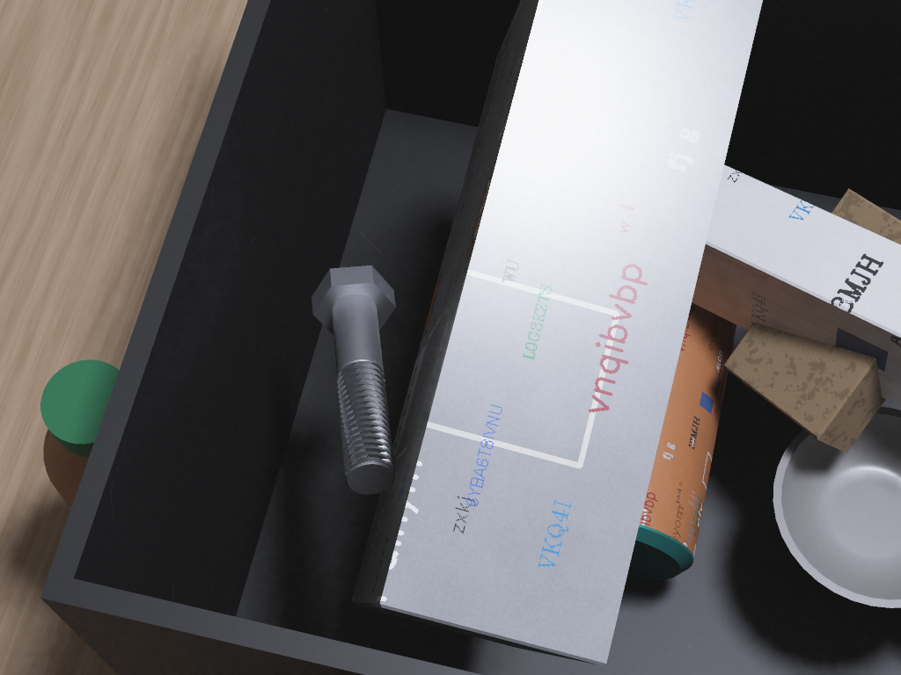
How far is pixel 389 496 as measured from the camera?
500mm

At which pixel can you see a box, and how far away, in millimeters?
(559,322), 421 millimeters

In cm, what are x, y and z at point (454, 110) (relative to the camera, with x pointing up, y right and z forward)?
(10.2, 0.2, 71.6)

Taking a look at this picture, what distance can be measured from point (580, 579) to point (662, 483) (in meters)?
0.184

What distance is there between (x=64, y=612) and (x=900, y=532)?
315mm

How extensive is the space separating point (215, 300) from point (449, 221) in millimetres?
220

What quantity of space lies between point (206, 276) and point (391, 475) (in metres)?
0.084

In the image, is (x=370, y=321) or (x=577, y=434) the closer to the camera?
(x=577, y=434)

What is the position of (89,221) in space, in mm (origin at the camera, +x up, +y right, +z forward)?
(52, -162, 711)

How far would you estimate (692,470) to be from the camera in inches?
23.60

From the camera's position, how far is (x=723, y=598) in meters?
0.635

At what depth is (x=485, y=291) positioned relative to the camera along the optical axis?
1.380 ft

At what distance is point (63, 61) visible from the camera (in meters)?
0.746

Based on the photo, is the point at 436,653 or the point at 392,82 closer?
the point at 436,653

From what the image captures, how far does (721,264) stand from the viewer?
0.573 metres

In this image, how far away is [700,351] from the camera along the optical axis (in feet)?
2.012

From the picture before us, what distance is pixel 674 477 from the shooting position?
1.944 feet

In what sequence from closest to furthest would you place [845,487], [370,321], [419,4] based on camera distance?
[370,321]
[845,487]
[419,4]
